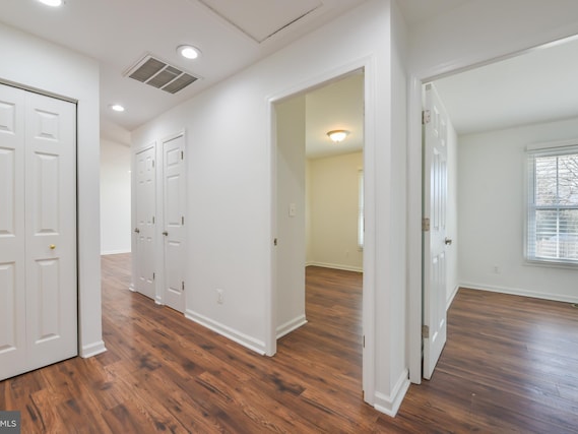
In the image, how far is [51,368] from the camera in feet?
6.42

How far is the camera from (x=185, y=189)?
10.0 feet

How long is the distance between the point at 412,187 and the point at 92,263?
8.82ft

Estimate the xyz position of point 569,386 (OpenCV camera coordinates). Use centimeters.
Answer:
(200, 121, 199)

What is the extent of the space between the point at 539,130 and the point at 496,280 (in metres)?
2.39

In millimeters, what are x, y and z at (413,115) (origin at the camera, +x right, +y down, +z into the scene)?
(891, -732, 1935)

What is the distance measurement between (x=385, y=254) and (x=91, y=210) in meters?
2.40

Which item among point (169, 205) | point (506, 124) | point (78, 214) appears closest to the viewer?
point (78, 214)

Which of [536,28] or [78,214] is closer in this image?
[536,28]

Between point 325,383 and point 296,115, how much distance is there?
2487 millimetres

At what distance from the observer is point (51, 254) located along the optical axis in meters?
1.99

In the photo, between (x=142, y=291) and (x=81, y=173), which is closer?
(x=81, y=173)

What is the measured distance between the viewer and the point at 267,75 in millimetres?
2269

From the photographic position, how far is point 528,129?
424cm

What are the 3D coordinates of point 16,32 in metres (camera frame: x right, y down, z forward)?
(-2.02, -1.37, 1.83)

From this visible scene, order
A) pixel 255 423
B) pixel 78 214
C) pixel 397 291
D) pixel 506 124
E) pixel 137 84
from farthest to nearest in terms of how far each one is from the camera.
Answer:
1. pixel 506 124
2. pixel 137 84
3. pixel 78 214
4. pixel 397 291
5. pixel 255 423

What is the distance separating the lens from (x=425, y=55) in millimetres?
1903

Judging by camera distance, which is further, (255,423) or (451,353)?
(451,353)

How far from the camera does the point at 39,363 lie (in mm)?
1936

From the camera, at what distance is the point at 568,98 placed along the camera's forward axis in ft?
10.7

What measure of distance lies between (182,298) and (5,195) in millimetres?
1923

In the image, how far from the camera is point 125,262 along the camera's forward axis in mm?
6253

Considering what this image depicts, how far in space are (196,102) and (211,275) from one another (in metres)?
1.97
